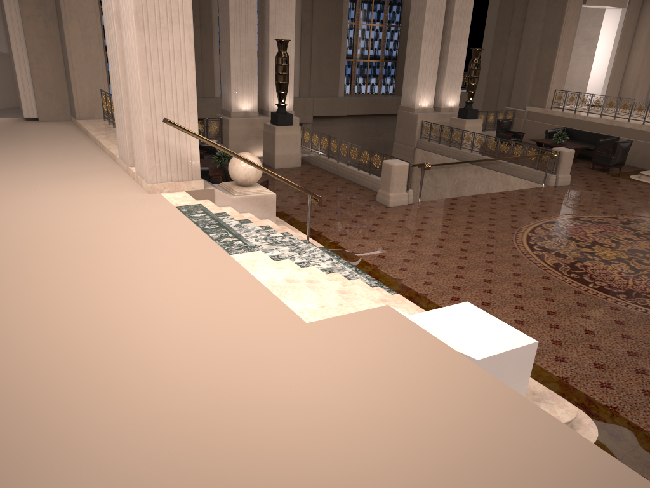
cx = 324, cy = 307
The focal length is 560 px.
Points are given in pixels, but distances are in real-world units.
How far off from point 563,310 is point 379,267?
8.17 ft

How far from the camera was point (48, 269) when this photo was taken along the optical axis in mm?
4914

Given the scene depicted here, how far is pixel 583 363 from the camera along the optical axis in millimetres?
5809

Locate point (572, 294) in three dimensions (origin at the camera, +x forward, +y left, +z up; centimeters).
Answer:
(742, -328, 18)

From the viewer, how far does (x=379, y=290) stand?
6.49 metres

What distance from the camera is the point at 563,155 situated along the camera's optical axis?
12.9m

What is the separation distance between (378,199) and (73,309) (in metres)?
7.75

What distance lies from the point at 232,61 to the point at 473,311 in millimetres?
10966

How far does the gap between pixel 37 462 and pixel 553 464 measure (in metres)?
2.63

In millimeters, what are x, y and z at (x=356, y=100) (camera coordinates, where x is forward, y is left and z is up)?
(22823, -1282, 8462)

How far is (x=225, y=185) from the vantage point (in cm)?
835

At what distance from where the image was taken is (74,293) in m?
4.50

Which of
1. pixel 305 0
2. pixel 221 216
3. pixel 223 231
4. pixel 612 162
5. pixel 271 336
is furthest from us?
pixel 305 0

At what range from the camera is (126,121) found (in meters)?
7.77

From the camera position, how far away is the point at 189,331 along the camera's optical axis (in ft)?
13.3

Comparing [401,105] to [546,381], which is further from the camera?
[401,105]

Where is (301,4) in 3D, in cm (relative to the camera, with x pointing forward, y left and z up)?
(2045, 85, 1109)

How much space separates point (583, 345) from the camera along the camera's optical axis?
6168mm

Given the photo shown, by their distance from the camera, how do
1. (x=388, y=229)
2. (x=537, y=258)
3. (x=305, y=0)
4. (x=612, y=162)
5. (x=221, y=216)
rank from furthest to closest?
(x=305, y=0) → (x=612, y=162) → (x=388, y=229) → (x=537, y=258) → (x=221, y=216)

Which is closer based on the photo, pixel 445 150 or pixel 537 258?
pixel 537 258

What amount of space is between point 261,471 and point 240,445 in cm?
23

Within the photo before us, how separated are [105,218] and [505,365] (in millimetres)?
4536

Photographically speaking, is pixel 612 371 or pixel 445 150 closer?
pixel 612 371
